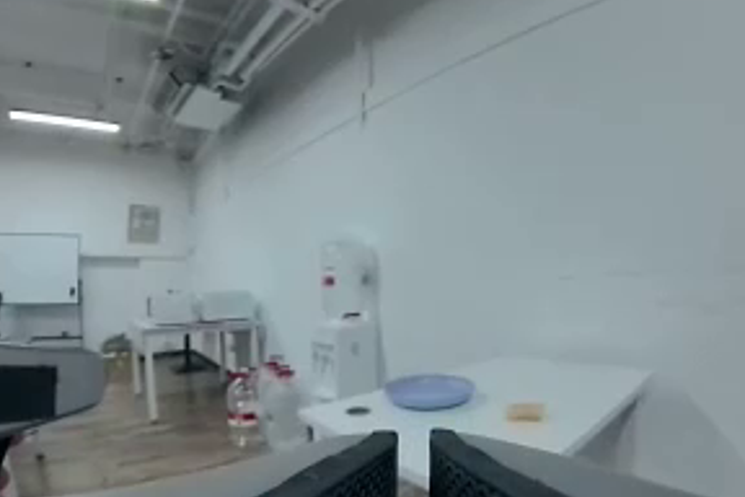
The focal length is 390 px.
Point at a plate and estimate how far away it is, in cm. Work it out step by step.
Pixel: (430, 392)
Edge pixels: (386, 393), (472, 393)
Size in the image = 472 - 386 = 86 px
Real size: about 23.1 cm
Depth = focal length * real size / size in the image = 390 * 23.1 / 86 = 104.8 cm
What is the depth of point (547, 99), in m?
1.47
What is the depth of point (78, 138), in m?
4.36
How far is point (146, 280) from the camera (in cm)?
492.4
